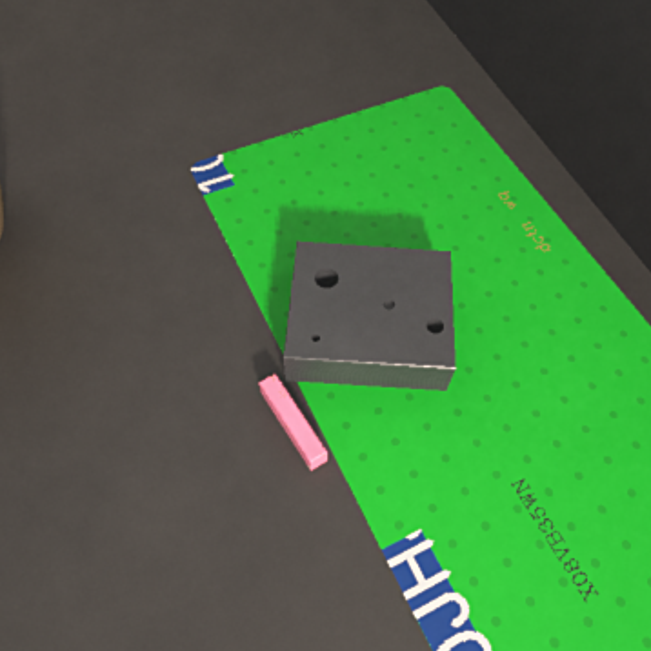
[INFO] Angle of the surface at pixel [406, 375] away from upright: 0°
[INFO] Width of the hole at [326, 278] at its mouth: 13 millimeters
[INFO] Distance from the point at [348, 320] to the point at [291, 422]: 61 millimeters
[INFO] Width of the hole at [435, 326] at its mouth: 9 millimeters
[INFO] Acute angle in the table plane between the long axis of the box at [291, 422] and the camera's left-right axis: 58°
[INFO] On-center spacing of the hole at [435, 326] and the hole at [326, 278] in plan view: 65 millimeters
